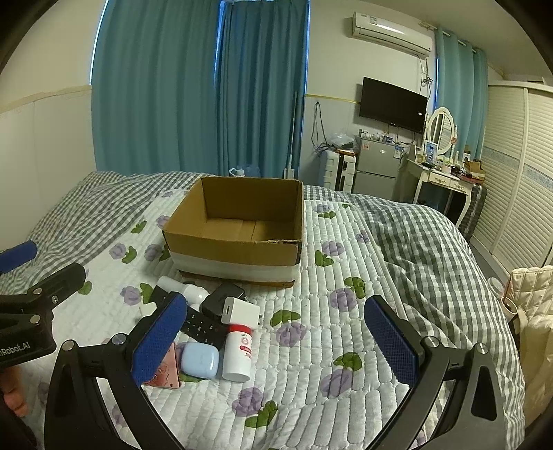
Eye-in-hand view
- Which one's further back, the point at x=452, y=173 or the point at x=385, y=371?
- The point at x=452, y=173
- Which is closest to the camera between the point at x=363, y=132 and the point at x=194, y=239?
- The point at x=194, y=239
- The point at x=102, y=153 — depth, in centimetres? No need to be exact. Spell it out.
- Eighty centimetres
- Camera distance of the point at x=350, y=225, in centimetres? No need to be exact. Spell it out.
- Forty-six centimetres
- distance camera the point at x=301, y=331
(Unit: centimetres) No need to be exact. Spell it out.
- Twenty-eight centimetres
- Between the point at x=102, y=153 and the point at x=350, y=225, what's the distance, in centimetres? No need to be exact. Spell it out.
- One hundred twenty-one centimetres
